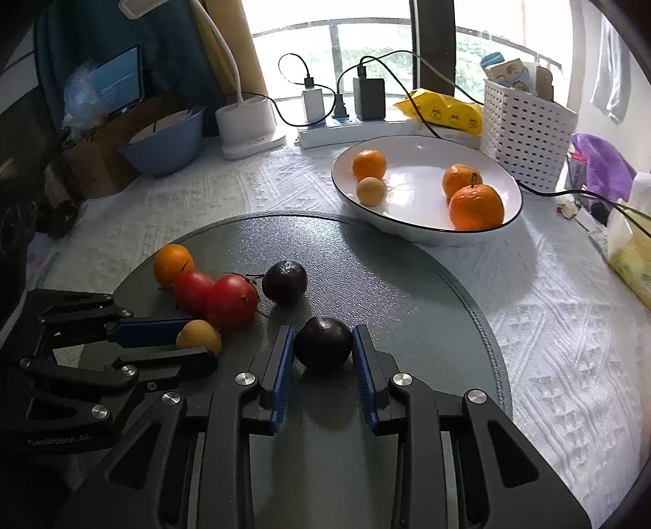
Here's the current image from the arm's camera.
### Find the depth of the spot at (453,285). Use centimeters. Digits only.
14.8

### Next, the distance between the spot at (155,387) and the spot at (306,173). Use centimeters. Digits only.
25.3

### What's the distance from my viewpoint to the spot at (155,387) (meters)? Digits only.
0.087

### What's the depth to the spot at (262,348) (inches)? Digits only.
5.3

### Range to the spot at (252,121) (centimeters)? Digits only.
33.9

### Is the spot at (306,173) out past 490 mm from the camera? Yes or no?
no

